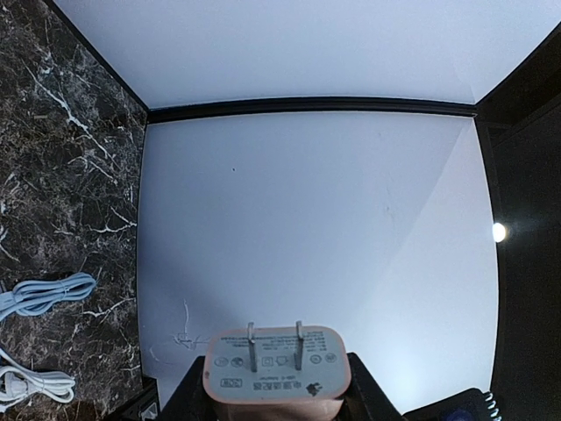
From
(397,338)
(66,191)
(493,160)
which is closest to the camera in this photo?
(66,191)

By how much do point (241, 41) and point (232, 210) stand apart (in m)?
0.395

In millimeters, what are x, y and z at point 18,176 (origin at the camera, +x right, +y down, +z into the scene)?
(-353, -48, 312)

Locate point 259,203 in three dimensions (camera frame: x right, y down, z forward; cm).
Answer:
(-3.2, -1.9, 73.9)

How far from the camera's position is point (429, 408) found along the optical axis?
0.405 ft

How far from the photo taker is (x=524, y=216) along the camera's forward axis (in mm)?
1860

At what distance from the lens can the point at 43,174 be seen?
362 mm

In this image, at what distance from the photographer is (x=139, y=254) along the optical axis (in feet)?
2.401

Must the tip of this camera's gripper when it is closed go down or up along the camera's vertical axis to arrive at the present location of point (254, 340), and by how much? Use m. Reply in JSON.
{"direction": "up", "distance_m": 0.017}

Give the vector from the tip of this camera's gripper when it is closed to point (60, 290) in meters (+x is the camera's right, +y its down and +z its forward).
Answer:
(-0.319, 0.064, 0.269)

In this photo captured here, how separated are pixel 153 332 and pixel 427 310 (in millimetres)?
700

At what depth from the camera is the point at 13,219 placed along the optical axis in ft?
0.990

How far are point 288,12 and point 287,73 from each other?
0.196 metres

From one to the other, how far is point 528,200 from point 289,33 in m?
2.455

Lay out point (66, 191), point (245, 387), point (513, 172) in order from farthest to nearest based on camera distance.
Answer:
point (513, 172) → point (66, 191) → point (245, 387)

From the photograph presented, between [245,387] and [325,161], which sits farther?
[325,161]

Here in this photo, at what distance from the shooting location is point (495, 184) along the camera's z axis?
7.153ft

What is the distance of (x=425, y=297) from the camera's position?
668 millimetres

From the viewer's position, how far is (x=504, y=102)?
6.949ft

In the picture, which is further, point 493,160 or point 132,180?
point 493,160

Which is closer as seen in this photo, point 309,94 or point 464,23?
point 464,23

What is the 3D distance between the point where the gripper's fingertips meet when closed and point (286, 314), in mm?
624

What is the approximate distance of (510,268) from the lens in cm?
193.0

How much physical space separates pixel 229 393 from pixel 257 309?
2.135ft

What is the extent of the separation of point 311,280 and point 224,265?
8.33 inches

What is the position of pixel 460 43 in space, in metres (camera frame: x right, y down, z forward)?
(0.396, -0.355, 0.481)

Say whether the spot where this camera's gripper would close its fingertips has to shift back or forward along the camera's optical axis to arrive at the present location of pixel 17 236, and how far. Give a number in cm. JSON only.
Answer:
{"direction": "forward", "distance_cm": 21.4}
